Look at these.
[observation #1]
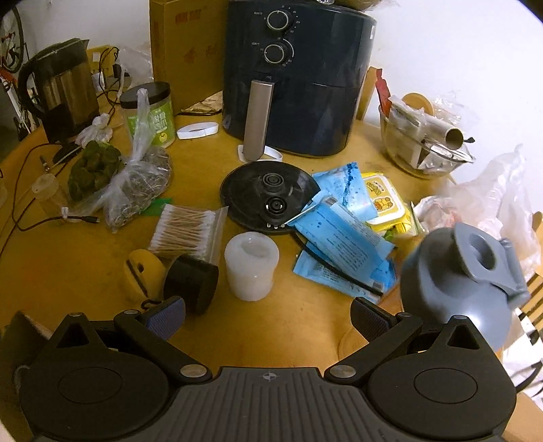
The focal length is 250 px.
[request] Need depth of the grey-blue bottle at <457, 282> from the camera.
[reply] 99 mm.
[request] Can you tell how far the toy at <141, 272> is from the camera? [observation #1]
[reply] 242 mm.
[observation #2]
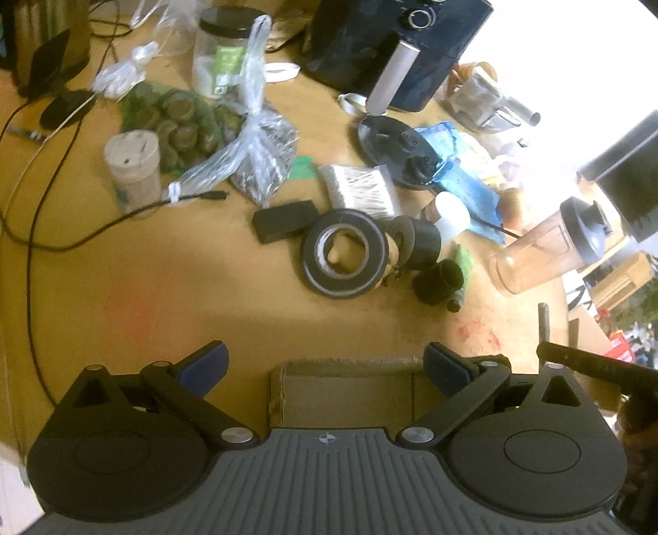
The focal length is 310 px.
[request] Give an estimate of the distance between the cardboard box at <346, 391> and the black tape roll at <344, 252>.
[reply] 122 mm.
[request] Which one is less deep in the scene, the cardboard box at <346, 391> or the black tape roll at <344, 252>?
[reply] The cardboard box.
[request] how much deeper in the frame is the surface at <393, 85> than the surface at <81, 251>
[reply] 135 mm.
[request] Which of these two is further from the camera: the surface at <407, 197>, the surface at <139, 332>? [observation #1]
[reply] The surface at <407, 197>.
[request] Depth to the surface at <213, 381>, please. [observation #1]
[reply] 54 mm.
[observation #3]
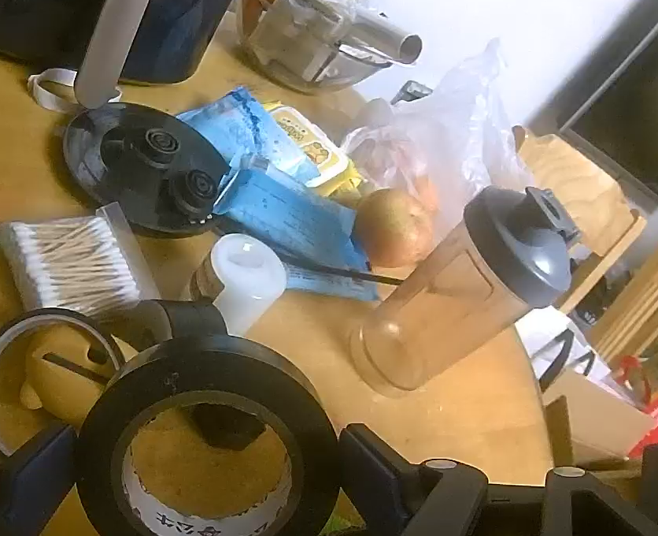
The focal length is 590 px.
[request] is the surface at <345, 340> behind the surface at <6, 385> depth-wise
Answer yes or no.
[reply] Yes.
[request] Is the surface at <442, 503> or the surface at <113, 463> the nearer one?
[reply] The surface at <442, 503>.
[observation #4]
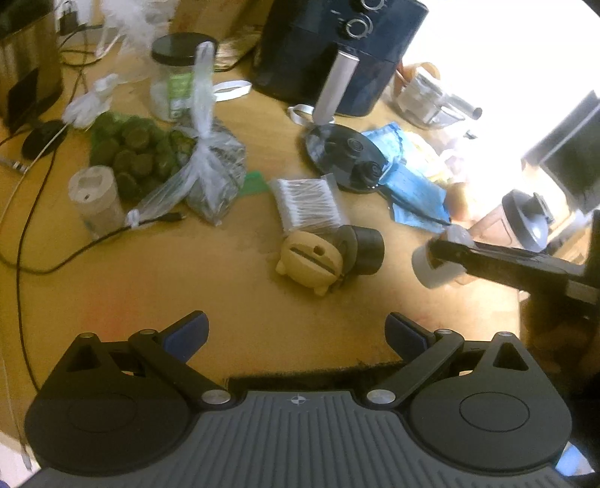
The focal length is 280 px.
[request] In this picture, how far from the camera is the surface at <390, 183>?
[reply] 340 mm.
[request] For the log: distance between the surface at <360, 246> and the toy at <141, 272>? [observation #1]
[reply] 251 mm.
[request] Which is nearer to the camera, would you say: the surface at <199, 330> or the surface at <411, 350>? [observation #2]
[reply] The surface at <199, 330>.
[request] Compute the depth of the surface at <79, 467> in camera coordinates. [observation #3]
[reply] 122 mm.
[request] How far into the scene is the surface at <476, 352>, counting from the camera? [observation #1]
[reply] 55 mm.
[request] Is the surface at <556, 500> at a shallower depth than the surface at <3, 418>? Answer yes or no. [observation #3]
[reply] Yes.
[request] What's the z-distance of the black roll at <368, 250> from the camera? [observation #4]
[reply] 253 mm.
